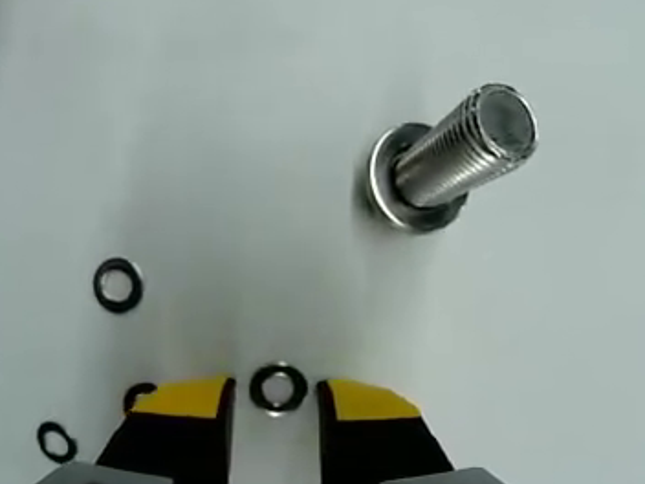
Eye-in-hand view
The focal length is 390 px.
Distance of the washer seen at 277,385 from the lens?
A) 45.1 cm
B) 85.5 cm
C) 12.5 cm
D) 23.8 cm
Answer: C
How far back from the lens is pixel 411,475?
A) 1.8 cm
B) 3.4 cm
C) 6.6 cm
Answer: C
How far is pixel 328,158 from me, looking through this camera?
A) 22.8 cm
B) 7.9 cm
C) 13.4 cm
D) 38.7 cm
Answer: C
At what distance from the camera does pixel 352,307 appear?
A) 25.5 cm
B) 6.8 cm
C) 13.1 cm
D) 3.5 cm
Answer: C
